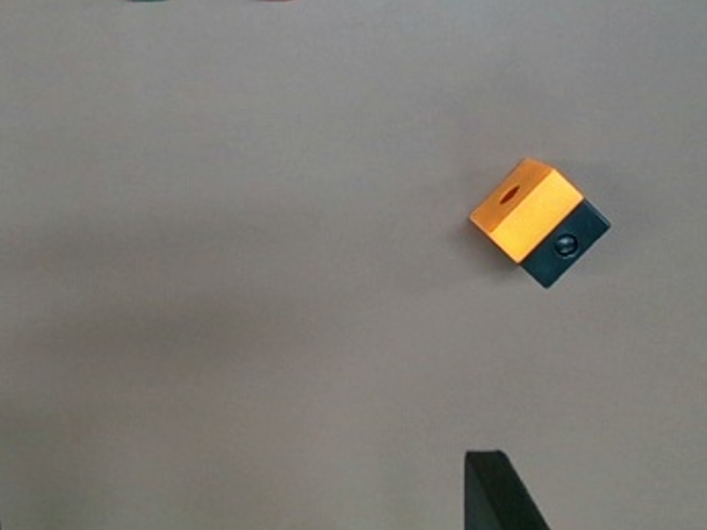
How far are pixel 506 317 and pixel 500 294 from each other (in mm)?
22

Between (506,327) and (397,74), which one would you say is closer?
(397,74)

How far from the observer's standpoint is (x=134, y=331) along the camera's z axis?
27.62 inches

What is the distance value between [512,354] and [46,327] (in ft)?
1.36

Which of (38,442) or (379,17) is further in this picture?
(38,442)

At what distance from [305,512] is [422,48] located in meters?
0.43

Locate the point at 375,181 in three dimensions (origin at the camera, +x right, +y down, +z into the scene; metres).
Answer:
(0.018, -0.072, 0.684)

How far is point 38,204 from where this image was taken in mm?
666

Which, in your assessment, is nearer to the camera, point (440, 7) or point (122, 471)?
point (440, 7)

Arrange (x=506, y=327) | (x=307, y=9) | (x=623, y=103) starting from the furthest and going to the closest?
(x=506, y=327), (x=623, y=103), (x=307, y=9)

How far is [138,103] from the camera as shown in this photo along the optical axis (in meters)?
0.65

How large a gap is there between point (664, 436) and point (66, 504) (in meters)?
0.55

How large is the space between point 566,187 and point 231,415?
353mm

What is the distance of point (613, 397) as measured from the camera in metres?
0.75

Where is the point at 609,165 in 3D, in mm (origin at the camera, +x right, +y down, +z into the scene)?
(218, -87, 696)

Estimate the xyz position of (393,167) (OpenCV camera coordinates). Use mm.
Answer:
(34, -84, 682)

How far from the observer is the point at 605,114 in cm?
68.5

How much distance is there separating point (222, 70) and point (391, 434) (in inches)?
14.11

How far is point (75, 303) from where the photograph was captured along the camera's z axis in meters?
0.69

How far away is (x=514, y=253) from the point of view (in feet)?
2.06

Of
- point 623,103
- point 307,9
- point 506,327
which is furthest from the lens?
point 506,327

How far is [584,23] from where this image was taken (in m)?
0.66

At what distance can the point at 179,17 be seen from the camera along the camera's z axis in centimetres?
63.6
